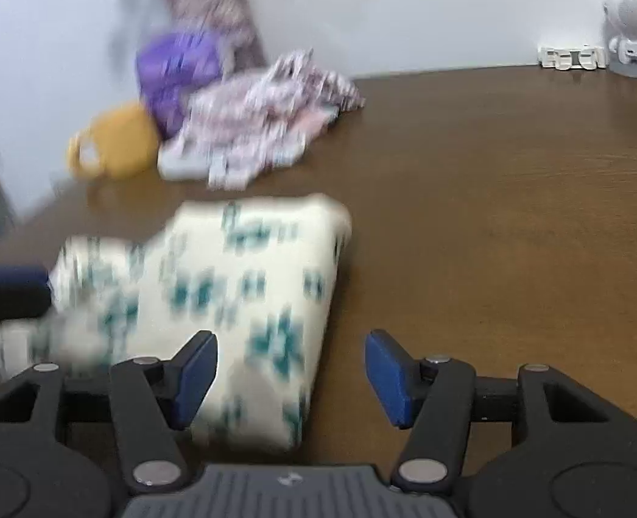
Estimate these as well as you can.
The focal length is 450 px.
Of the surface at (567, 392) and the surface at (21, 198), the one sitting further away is the surface at (21, 198).
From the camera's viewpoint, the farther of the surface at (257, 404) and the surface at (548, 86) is the surface at (548, 86).
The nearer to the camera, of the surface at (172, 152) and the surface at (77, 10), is the surface at (172, 152).
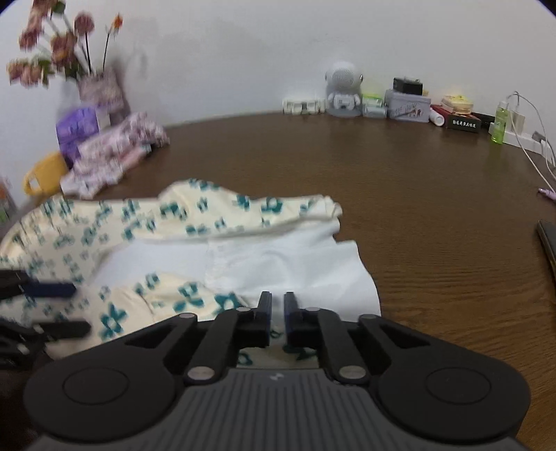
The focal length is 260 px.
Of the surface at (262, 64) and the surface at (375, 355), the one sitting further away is the surface at (262, 64).
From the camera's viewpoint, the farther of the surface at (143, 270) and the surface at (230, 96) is the surface at (230, 96).
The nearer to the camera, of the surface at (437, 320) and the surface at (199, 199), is the surface at (437, 320).
